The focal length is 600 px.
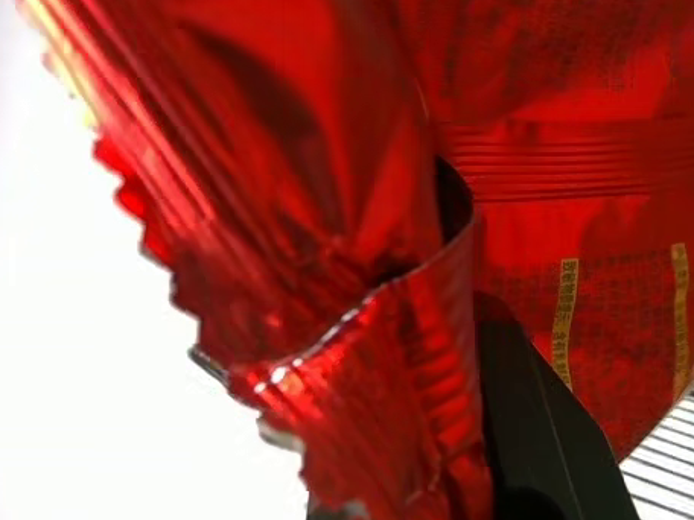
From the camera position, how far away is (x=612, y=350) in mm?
116

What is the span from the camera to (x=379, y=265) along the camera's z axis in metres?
0.063

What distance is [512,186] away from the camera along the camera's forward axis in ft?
0.334

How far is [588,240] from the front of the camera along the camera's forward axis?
10.7 centimetres

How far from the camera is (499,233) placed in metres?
0.102

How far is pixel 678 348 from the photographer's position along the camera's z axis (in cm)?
12.2

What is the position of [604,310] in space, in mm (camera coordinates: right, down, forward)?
(49, 10, 113)

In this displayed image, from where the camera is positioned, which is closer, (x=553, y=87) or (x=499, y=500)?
(x=499, y=500)

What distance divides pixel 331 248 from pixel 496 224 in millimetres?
47

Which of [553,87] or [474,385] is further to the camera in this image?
[553,87]

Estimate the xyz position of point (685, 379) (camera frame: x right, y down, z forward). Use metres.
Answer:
(0.073, 0.026, 0.126)

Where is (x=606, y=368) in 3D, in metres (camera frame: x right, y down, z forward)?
(0.051, 0.022, 0.117)

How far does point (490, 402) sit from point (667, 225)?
0.068m

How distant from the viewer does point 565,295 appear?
0.356ft

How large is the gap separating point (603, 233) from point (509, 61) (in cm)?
3.6

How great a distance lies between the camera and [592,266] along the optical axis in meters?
0.109

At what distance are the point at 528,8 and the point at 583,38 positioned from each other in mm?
13

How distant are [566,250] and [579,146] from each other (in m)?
0.019

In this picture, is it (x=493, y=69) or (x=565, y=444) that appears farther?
(x=493, y=69)

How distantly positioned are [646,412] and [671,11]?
3.17 inches

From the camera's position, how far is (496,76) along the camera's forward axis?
0.099 m
